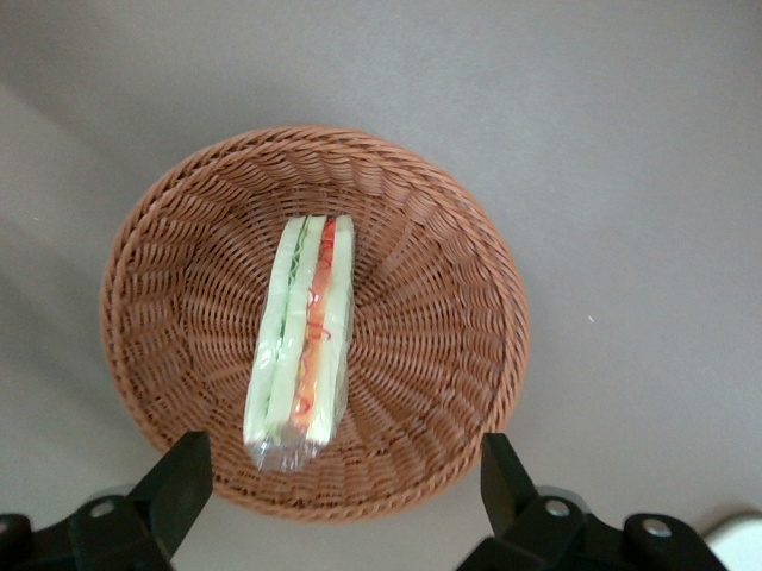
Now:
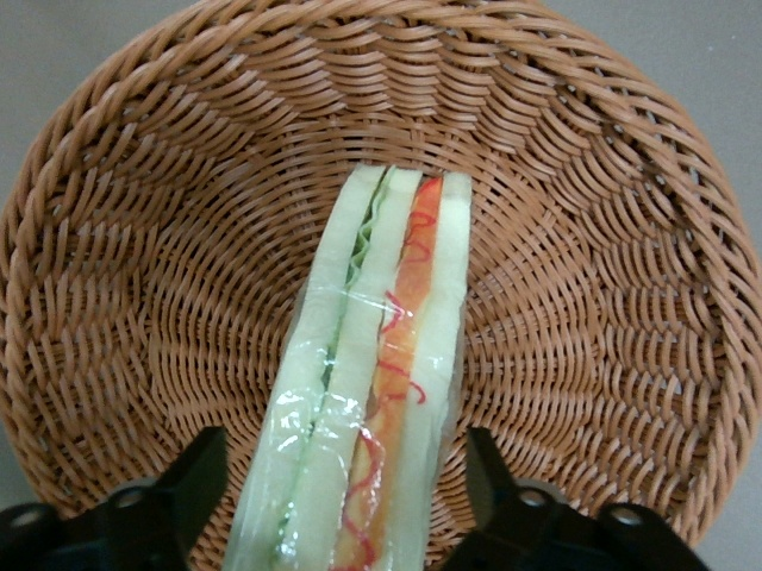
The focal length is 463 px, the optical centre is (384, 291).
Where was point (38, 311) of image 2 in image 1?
[127, 326]
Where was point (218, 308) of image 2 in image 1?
[226, 310]
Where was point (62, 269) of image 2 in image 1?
[136, 301]
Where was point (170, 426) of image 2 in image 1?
[209, 387]
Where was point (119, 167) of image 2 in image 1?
[160, 240]
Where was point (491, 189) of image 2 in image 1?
[370, 218]
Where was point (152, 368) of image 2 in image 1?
[192, 352]
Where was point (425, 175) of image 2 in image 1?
[329, 217]
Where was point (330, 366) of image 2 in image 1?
[283, 327]
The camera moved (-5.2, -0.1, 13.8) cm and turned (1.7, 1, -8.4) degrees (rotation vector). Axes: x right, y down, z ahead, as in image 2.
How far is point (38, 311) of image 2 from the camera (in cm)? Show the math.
Same point in image 1: (127, 326)
Lens distortion: small
Without the rotation = (127, 326) rotated by (-1.7, -1, 8.4) degrees = (113, 301)
Disparity in x = 113 − 38 = 75 px
Pixels from centre = 113 − 384 = -271 px
Depth = (focal length × move right − pixels from centre × move ahead) / disparity = (463 × (-5.2) − (-271) × 13.8) / 75 = (-2407.6 − (-3739.8)) / 75 = 1332.2 / 75 = 17.8 cm
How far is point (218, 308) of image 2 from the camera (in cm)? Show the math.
Same point in image 1: (226, 310)
Lens distortion: small
Without the rotation = (226, 310) rotated by (-1.7, -1, 8.4) degrees = (215, 300)
Disparity in y = 300 − 308 = -8 px, too small to triangulate
Depth ≈ 21.1 cm
